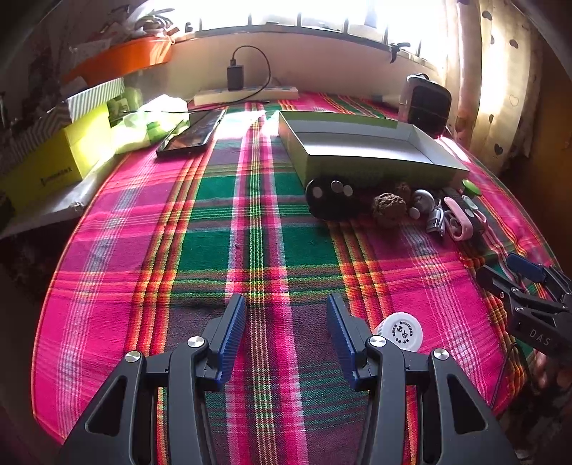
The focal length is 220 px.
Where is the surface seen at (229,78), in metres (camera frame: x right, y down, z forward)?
(-0.137, -0.398, 0.413)

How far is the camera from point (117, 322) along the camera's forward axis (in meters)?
0.109

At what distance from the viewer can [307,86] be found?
0.536 m

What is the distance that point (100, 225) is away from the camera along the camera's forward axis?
0.538ft

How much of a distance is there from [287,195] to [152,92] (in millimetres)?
526

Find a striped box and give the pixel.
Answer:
(93, 98)

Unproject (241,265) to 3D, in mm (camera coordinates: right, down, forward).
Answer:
(-31, 15, 147)

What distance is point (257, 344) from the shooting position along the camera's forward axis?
0.113m

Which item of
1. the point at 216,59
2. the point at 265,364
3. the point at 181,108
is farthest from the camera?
the point at 216,59

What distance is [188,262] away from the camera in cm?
14.6

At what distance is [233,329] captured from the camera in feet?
0.295

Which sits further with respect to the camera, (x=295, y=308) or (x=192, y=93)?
(x=192, y=93)

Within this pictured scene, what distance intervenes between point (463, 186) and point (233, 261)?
27.4cm

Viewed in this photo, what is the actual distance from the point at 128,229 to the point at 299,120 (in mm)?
262

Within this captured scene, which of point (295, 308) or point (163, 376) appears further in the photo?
point (295, 308)

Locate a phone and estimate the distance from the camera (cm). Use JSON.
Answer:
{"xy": [193, 135], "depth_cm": 29.0}

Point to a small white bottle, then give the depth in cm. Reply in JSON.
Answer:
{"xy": [400, 331], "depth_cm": 10.0}

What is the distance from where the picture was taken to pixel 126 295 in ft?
0.400

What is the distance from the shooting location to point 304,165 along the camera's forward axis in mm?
187

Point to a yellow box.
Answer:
(61, 160)

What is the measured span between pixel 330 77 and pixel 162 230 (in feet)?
2.128
